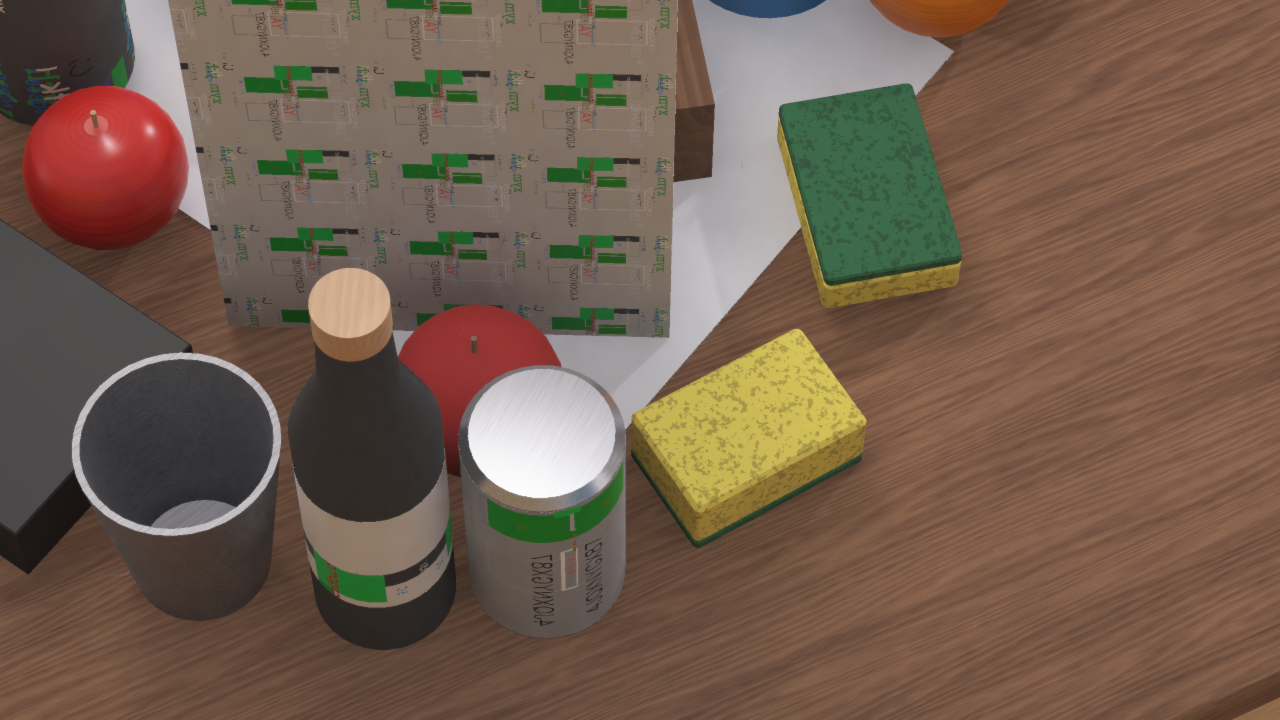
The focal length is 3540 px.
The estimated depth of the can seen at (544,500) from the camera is 138 cm.
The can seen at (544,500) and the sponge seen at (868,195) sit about 26 cm from each other.
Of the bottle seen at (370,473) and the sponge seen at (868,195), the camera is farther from the sponge.
